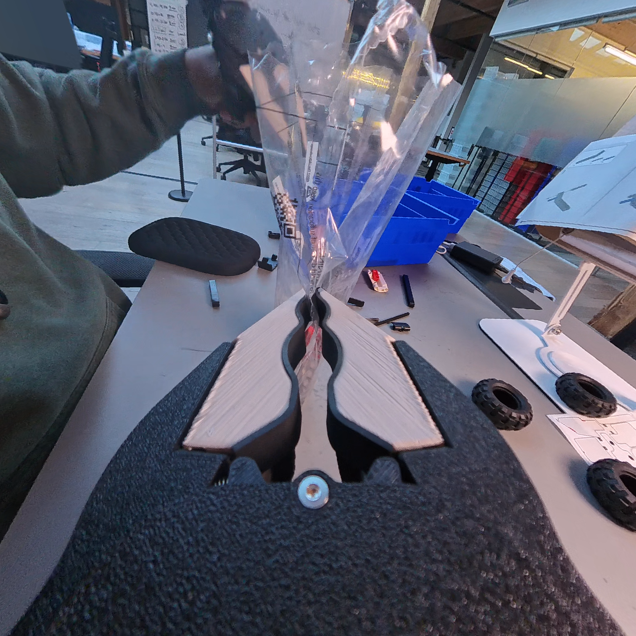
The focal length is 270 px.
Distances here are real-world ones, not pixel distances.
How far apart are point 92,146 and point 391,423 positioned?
504 mm

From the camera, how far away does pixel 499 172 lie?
4688 millimetres

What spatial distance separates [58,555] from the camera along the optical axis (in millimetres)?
148

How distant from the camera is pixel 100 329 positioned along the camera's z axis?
0.259 m

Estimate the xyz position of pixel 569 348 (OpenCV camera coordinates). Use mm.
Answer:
(391, 49, 426)

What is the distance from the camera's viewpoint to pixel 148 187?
8.054ft

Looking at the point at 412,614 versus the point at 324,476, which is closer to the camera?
the point at 412,614

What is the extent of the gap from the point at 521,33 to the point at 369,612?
6.676 metres

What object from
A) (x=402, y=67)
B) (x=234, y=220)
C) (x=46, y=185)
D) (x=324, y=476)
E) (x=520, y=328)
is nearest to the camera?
(x=402, y=67)

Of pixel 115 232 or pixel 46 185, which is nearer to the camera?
pixel 46 185

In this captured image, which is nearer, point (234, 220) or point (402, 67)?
point (402, 67)

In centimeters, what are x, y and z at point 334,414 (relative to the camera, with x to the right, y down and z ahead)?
(0.4, 2.5, 7.1)

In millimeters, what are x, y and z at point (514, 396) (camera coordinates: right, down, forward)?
(210, 85, 292)

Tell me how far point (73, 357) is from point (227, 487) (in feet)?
0.797

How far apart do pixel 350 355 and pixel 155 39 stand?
2.675 metres

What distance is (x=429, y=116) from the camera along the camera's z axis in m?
0.116

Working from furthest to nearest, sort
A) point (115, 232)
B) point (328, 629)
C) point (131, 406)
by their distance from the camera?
point (115, 232) > point (131, 406) > point (328, 629)

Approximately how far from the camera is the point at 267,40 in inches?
4.01

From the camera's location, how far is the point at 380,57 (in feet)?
0.356

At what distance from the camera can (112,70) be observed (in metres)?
0.337

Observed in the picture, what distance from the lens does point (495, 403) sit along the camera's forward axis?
27.4cm

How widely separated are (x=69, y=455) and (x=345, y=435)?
0.219 metres

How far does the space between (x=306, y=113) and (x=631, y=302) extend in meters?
2.834
